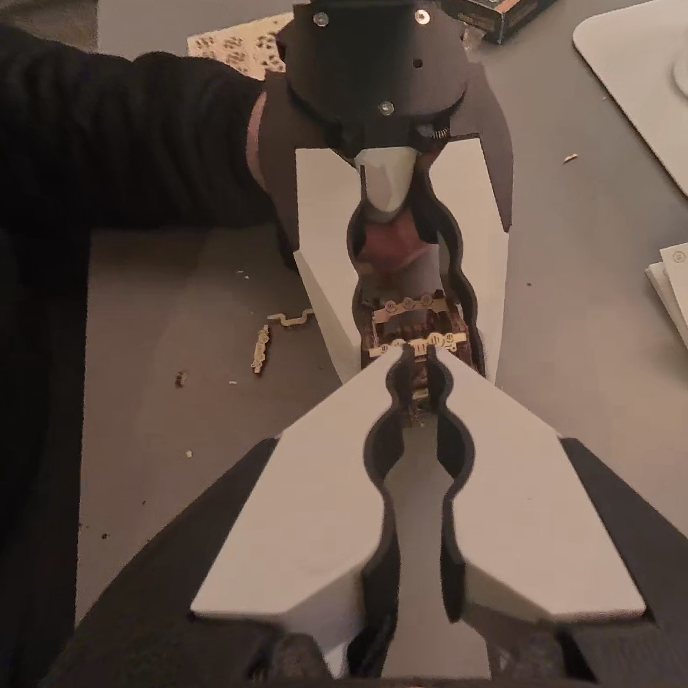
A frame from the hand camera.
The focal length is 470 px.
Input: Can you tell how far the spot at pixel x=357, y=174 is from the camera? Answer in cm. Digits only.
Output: 19.2
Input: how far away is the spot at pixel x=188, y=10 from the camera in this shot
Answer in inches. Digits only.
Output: 20.5
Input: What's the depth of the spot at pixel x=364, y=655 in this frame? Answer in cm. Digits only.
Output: 19.1
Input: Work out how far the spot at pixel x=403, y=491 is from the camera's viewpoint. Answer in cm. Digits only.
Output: 22.6
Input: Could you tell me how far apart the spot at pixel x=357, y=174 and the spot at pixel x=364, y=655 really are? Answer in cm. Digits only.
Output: 20.0
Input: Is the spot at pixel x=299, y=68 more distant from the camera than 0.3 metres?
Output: no
